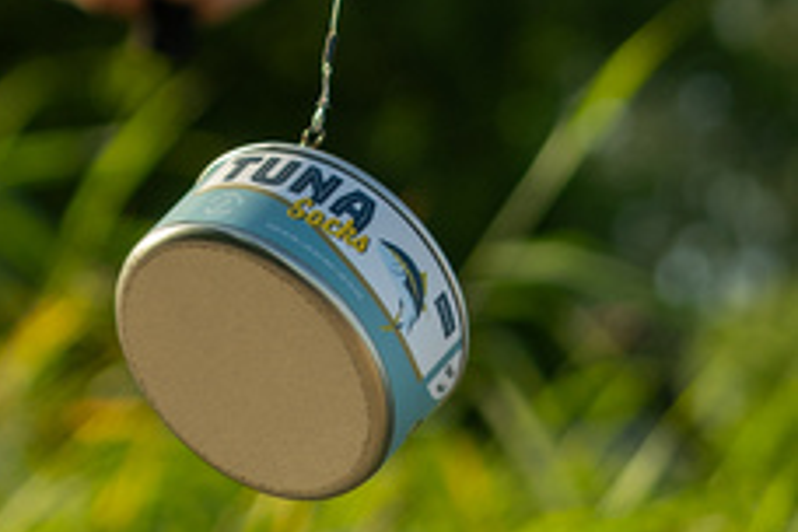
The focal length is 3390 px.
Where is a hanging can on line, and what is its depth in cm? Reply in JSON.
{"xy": [292, 320], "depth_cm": 88.5}
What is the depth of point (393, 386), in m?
0.88
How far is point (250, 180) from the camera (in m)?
0.90
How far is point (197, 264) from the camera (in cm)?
89.0
